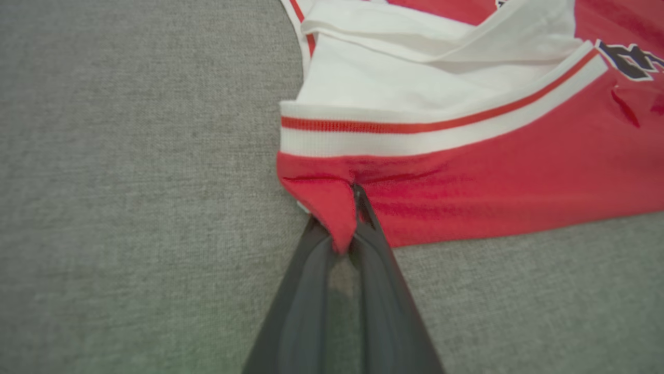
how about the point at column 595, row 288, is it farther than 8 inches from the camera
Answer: no
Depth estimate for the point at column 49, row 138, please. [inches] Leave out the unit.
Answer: 3.5
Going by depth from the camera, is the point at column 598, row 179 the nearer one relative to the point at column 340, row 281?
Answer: no
